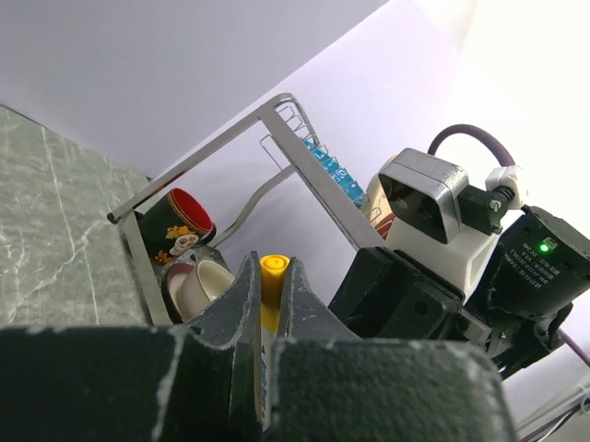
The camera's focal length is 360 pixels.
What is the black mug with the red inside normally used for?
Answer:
It is normally used for drinking things like coffee or tea.
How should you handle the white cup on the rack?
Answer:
Grip it gently and lift it clear of the rack's bars so it doesn't get knocked or chipped.
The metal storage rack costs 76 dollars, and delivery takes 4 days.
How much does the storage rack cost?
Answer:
The storage rack costs 76 dollars.
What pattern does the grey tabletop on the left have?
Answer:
Marbled, with pale veins
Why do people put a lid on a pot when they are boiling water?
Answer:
The lid keeps the heat in, so the water boils faster.
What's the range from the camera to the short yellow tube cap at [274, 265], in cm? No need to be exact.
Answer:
Roughly 13 centimeters from the viewpoint.
